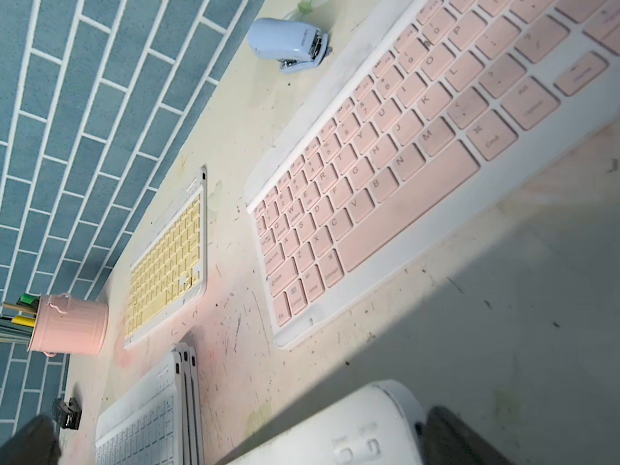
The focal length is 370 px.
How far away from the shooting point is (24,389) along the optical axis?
773mm

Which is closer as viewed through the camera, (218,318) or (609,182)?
(609,182)

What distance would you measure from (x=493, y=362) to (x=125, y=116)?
1.628 ft

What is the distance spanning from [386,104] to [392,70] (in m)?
0.020

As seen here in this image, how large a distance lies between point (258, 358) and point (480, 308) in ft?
0.518

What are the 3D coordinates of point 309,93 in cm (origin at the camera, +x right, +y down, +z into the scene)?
(-0.2, -10.4, 30.1)

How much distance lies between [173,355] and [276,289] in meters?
0.132

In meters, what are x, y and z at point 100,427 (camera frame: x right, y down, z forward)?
(-0.273, 0.237, 0.448)

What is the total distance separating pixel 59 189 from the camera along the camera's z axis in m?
0.537

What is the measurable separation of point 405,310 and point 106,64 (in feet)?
1.439

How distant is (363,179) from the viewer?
0.233 metres

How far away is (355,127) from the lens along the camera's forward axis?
0.246 m

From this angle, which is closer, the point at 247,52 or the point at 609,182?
the point at 609,182

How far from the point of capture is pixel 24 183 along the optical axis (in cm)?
50.9

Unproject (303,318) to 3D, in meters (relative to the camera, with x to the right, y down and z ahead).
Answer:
(-0.006, 0.051, 0.243)

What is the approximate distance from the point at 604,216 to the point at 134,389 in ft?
1.318

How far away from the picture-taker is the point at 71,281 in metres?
0.727

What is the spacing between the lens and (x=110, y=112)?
46.8cm

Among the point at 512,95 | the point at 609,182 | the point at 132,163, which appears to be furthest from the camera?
the point at 132,163

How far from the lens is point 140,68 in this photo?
437 millimetres

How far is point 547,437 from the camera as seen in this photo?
0.152 m

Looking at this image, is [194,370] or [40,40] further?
[40,40]

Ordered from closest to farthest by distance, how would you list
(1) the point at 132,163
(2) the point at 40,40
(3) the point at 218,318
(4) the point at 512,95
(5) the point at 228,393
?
(4) the point at 512,95
(5) the point at 228,393
(3) the point at 218,318
(2) the point at 40,40
(1) the point at 132,163
